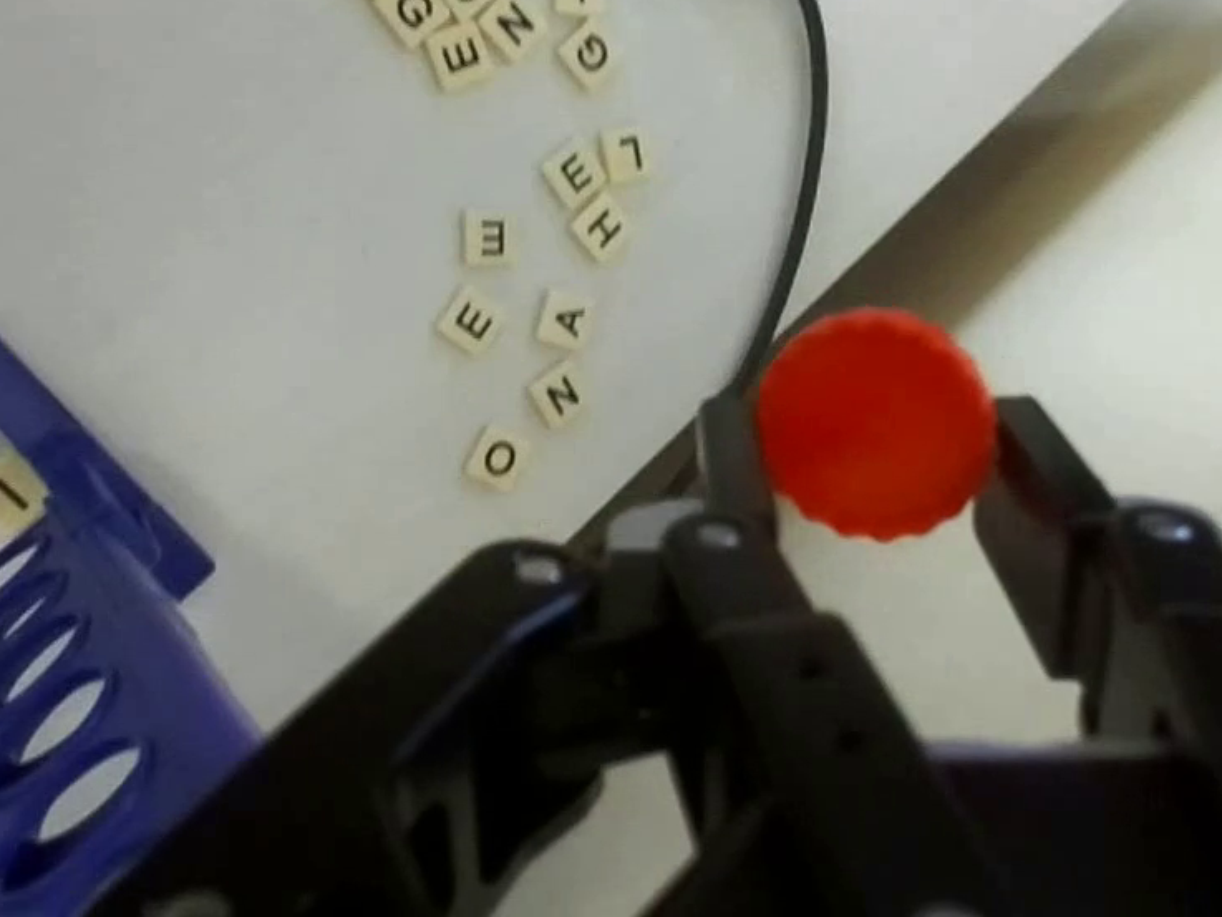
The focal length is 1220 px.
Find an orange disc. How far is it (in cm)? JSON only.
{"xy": [877, 433], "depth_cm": 15.6}
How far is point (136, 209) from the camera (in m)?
0.347
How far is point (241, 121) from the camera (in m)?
0.359
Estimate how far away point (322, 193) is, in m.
0.374
